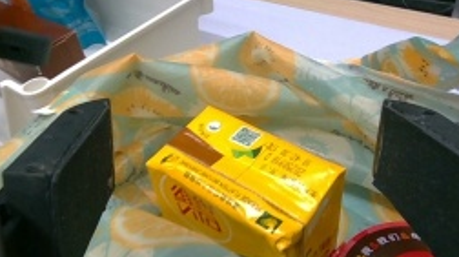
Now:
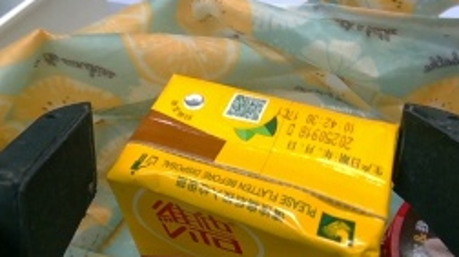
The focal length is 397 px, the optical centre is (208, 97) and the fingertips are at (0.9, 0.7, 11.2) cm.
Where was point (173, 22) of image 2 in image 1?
[236, 62]
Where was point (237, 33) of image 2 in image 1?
[286, 78]
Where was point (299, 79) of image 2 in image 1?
[339, 124]
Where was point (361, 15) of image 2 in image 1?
[385, 79]
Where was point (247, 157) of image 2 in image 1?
[232, 168]
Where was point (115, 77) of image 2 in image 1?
[180, 95]
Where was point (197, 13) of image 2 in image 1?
[254, 58]
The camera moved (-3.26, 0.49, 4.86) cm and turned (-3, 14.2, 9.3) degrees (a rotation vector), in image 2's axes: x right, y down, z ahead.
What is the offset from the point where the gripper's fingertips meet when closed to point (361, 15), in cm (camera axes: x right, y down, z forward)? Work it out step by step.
Match in image 1: (385, 79)
Lens distortion: small
Corrected for the turn = (385, 79) rotated by (3, -14.2, -9.3) degrees = (271, 41)
Disparity in x = 271 - 361 = -90 px
Pixels from centre = 271 - 208 = 63 px
Depth = (focal length * move right - pixels from centre * move ahead) / disparity = (397 * (-3.26) - 63 * 4.86) / (-90) = (-1294.22 - 306.18) / (-90) = -1600.4 / (-90) = 17.8 cm
Right of the camera = (x - centre x) * depth / focal length = (361 - 208) * 17.8 / 397 = 6.9 cm
Down from the camera = (y - centre y) * depth / focal length = (15 - 97) * 17.8 / 397 = -3.7 cm
From the fingertips = (right, down, depth) - fingertips = (6.9, -3.7, 17.8) - (0.9, 0.7, 11.2) = (6.0, -4.4, 6.6) cm
Would closing now pinch that exact spot? no
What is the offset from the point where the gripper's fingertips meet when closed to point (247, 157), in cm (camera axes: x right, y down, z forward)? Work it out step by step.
Match in image 1: (232, 168)
Lens distortion: small
Corrected for the turn = (232, 168) rotated by (3, -14.2, -9.3) degrees = (143, 151)
Disparity in x = 143 - 247 = -104 px
Pixels from centre = 143 - 208 = -65 px
Depth = (focal length * move right - pixels from centre * move ahead) / disparity = (397 * (-3.26) - (-65) * 4.86) / (-104) = (-1294.22 - (-315.9)) / (-104) = -978.32 / (-104) = 9.4 cm
Right of the camera = (x - centre x) * depth / focal length = (247 - 208) * 9.4 / 397 = 0.9 cm
Down from the camera = (y - centre y) * depth / focal length = (157 - 97) * 9.4 / 397 = 1.4 cm
From the fingertips = (right, down, depth) - fingertips = (0.9, 1.4, 9.4) - (0.9, 0.7, 11.2) = (0.0, 0.7, -1.8) cm
Would closing now pinch that exact spot? yes
